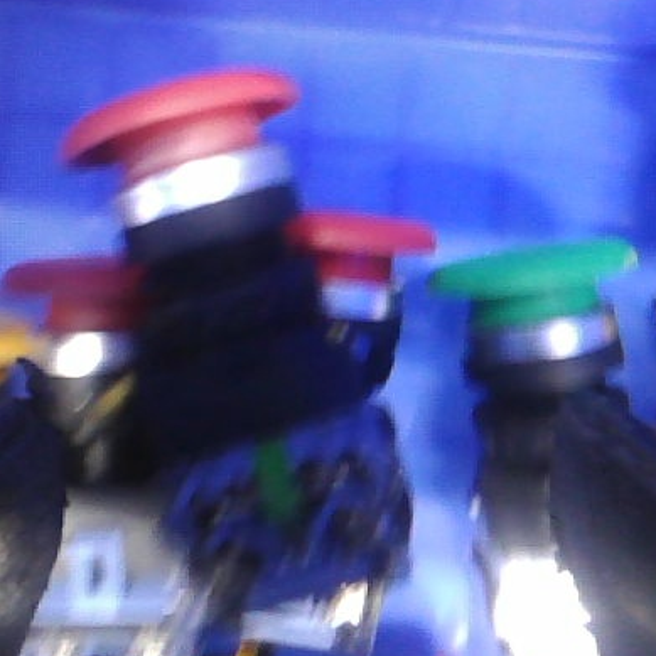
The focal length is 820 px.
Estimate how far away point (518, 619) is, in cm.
14.4
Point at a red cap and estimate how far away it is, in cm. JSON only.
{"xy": [157, 129], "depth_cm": 11.7}
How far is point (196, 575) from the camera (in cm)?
11.6
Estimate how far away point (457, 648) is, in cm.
16.3
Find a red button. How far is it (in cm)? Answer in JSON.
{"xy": [95, 294], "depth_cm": 13.7}
